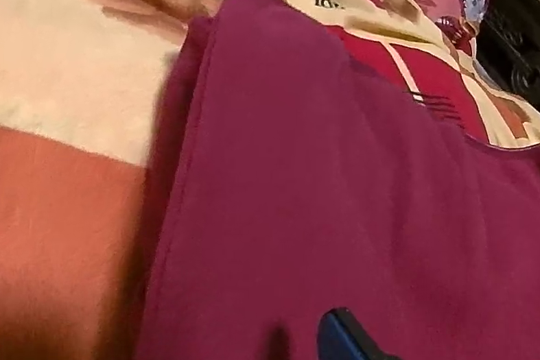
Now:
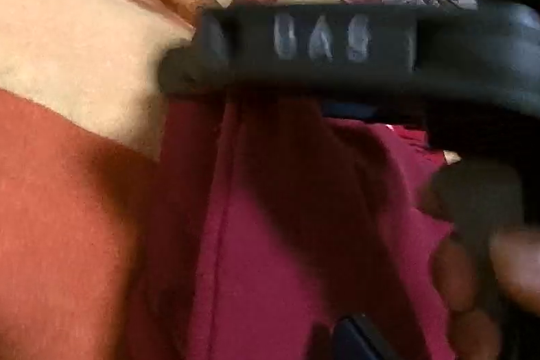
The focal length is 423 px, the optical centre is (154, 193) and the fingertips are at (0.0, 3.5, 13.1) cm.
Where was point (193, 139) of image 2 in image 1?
[172, 144]
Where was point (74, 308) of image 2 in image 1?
[83, 308]
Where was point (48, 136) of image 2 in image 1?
[51, 164]
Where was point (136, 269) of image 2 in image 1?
[135, 272]
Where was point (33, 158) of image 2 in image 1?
[40, 185]
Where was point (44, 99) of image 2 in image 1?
[46, 131]
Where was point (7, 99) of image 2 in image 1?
[15, 136]
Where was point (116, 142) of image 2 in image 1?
[113, 159]
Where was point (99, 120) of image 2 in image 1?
[96, 141]
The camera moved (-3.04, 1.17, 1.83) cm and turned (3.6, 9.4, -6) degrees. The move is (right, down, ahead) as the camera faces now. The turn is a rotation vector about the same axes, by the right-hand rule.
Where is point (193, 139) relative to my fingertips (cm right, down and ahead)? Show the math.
Match in image 1: (172, 144)
Lens distortion: small
Without the rotation = (172, 144) rotated by (-3.6, -9.4, 6) degrees = (106, 169)
Shift in x = 106 − 193 = -87 px
Pixels from centre = 106 − 154 = -48 px
Depth = (focal length × move right − pixels from centre × move ahead) ÷ shift = (423 × (-3.04) − (-48) × 1.83) ÷ (-87) = (-1285.92 − (-87.84)) ÷ (-87) = -1198.08 ÷ (-87) = 13.8 cm
Right of the camera = (x − centre x) × depth ÷ focal length = (193 − 154) × 13.8 ÷ 423 = 1.3 cm
Down from the camera = (y − centre y) × depth ÷ focal length = (139 − 193) × 13.8 ÷ 423 = -1.8 cm
Offset = (right, down, depth) − fingertips = (1.3, -1.8, 13.8) − (0.0, 3.5, 13.1) = (1.3, -5.3, 0.7) cm
Would closing now pinch that exact spot? no
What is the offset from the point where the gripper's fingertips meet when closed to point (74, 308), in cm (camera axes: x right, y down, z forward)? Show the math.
Match in image 1: (83, 308)
Lens distortion: small
Without the rotation = (83, 308) rotated by (-3.6, -9.4, 6) degrees = (-7, 331)
Shift in x = -7 − 74 = -81 px
Pixels from centre = -7 − 154 = -161 px
Depth = (focal length × move right − pixels from centre × move ahead) ÷ shift = (423 × (-3.04) − (-161) × 1.83) ÷ (-81) = (-1285.92 − (-294.63)) ÷ (-81) = -991.29 ÷ (-81) = 12.2 cm
Right of the camera ≈ -2.4 cm
Down from the camera ≈ 3.5 cm
Offset = (right, down, depth) − fingertips = (-2.4, 3.5, 12.2) − (0.0, 3.5, 13.1) = (-2.4, 0.0, -0.9) cm
Would closing now pinch that exact spot? maybe
